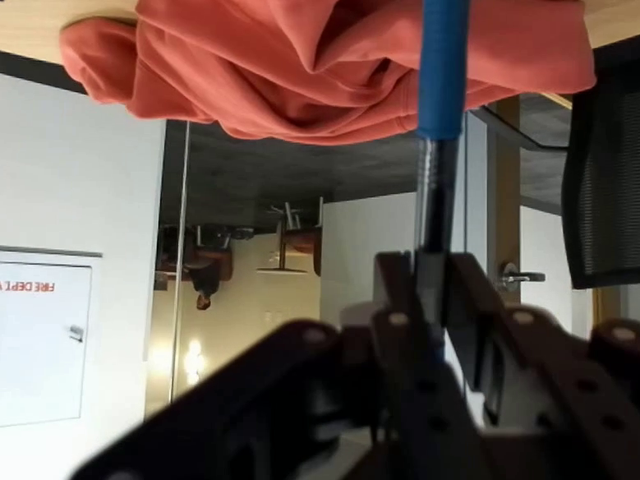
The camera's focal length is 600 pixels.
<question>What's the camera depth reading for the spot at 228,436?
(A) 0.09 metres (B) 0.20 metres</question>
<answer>A</answer>
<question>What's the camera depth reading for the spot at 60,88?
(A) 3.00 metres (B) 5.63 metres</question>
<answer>A</answer>
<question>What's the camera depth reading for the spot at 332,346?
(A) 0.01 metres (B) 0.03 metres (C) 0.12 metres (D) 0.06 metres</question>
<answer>C</answer>
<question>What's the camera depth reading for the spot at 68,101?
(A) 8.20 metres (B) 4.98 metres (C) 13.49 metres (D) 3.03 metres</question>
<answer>D</answer>
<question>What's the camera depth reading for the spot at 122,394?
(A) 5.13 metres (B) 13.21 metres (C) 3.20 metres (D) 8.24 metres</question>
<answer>C</answer>
